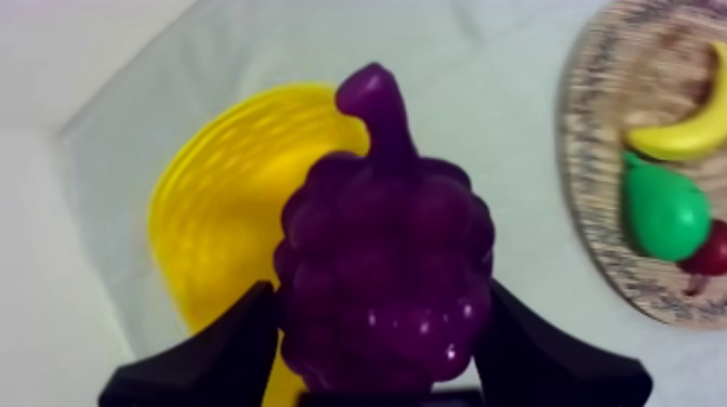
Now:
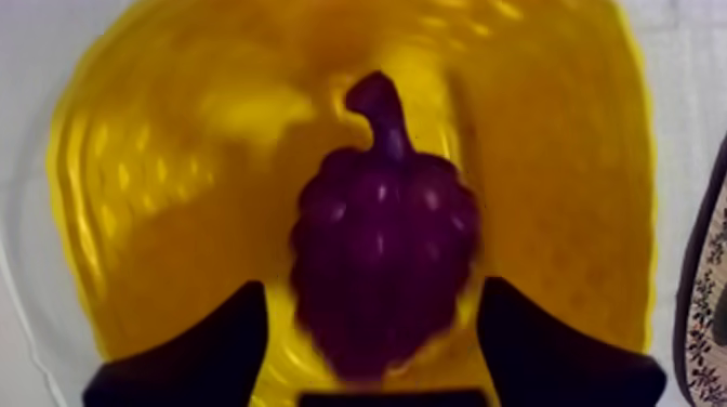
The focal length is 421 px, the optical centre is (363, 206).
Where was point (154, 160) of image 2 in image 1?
[201, 235]
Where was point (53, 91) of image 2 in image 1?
[140, 222]
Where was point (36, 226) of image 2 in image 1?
[143, 309]
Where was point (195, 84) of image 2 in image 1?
[213, 193]
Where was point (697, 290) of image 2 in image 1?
[584, 219]
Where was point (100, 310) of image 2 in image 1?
[180, 298]
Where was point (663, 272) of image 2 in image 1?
[549, 216]
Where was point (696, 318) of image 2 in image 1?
[598, 241]
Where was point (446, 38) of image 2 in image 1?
[327, 130]
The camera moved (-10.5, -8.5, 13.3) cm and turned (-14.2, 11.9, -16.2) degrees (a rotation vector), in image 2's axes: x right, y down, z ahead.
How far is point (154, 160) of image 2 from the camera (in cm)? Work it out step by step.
Same point in image 1: (201, 235)
Lens distortion: too large to triangulate
Depth: about 16.6 cm
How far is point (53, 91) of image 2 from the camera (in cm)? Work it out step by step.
Same point in image 1: (140, 222)
Lens distortion: too large to triangulate
Depth: about 22.4 cm
